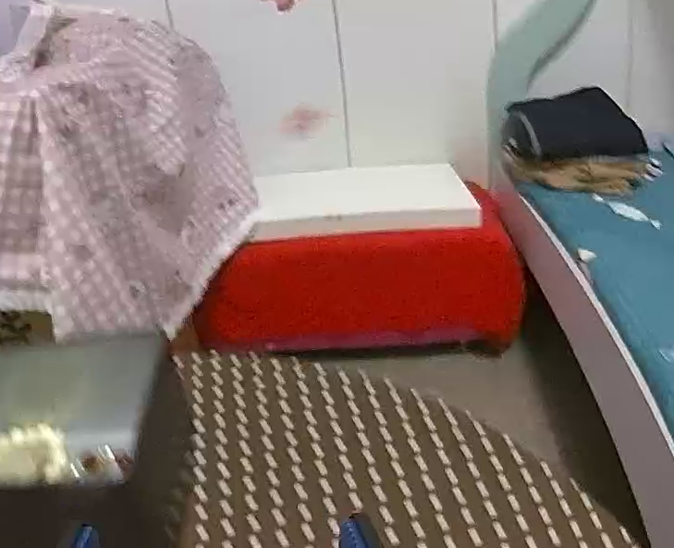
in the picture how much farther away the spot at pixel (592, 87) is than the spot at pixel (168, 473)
roughly 1.09 metres
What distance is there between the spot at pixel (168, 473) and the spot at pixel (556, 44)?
roughly 1.48 metres
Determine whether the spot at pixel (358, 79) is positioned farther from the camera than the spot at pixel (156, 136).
yes
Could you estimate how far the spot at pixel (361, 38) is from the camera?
roughly 1.38 metres
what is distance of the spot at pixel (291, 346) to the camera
roughly 1.38 metres
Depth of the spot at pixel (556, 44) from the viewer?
roughly 1.35 metres
